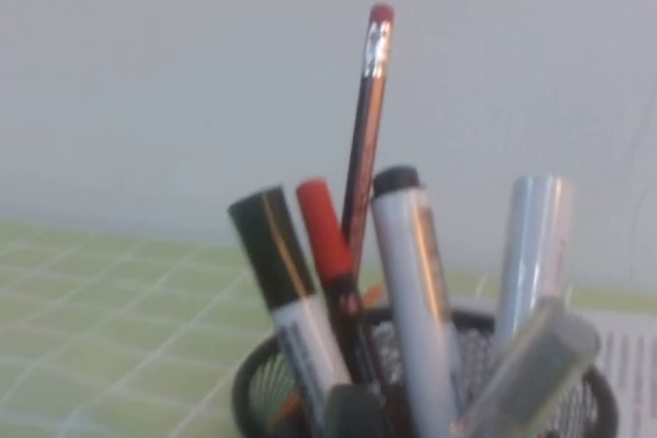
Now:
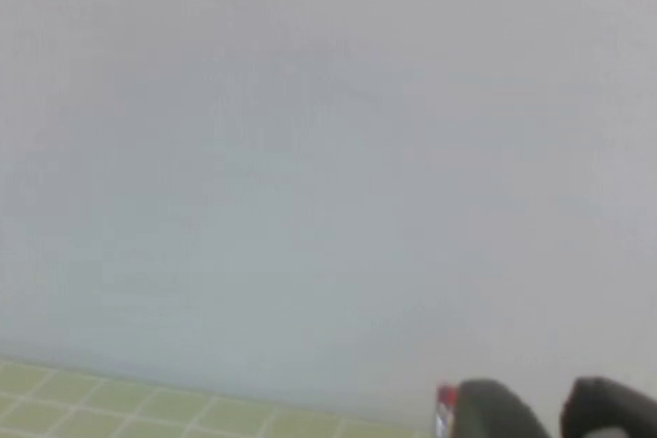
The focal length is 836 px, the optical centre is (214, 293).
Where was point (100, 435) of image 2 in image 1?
[90, 271]
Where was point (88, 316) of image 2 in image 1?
[82, 169]
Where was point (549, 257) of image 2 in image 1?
[544, 76]
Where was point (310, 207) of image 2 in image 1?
[309, 36]
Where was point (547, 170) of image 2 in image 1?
out of view
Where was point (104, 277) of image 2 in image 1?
[100, 125]
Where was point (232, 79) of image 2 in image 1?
out of view
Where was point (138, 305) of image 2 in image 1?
[132, 154]
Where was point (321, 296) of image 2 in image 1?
[316, 134]
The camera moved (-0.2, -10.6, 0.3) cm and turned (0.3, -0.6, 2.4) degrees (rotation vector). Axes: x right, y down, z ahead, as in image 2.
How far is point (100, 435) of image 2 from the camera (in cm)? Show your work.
Same point in image 1: (90, 271)
Lens distortion: small
Without the rotation = (90, 271) rotated by (-0.3, 0.6, -2.4) degrees = (98, 280)
Parallax in y = 280 − 435 = -155 px
Pixels from centre = 280 − 293 = -13 px
Depth = (focal length × move down − pixels from centre × move ahead) / parallax = (836 × (-10.6) − (-13) × 0.3) / (-155) = (-8861.6 − (-3.9)) / (-155) = -8857.7 / (-155) = 57.1 cm
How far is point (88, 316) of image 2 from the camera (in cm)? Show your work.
Same point in image 1: (82, 169)
Lens distortion: small
Without the rotation = (82, 169) rotated by (-0.3, 0.6, -2.4) degrees = (86, 179)
Parallax in y = 179 − 316 = -137 px
Pixels from centre = 179 − 293 = -114 px
Depth = (focal length × move down − pixels from centre × move ahead) / parallax = (836 × (-10.6) − (-114) × 0.3) / (-137) = (-8861.6 − (-34.2)) / (-137) = -8827.4 / (-137) = 64.4 cm
